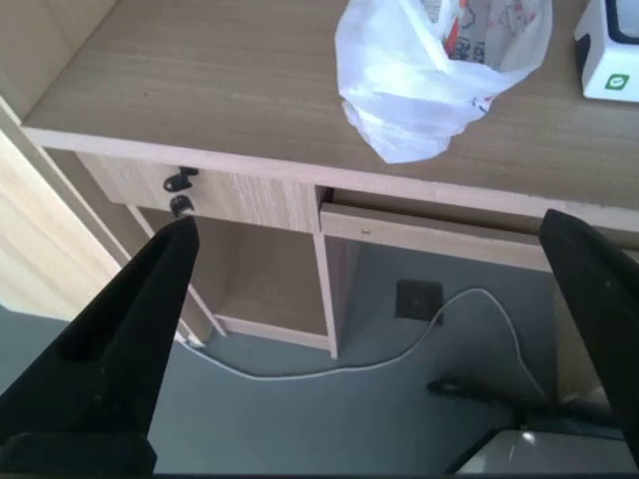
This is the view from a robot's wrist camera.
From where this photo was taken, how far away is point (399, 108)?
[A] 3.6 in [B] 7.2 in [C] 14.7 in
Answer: [C]
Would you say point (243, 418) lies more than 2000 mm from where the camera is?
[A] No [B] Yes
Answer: [A]
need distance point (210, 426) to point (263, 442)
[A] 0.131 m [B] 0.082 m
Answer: [A]
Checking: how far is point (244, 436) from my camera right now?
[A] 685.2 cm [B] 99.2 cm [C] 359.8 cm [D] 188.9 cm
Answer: [B]
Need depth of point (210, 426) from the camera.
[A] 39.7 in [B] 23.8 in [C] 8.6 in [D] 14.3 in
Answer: [A]
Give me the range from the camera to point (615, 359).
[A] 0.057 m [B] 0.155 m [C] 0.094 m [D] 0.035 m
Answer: [C]
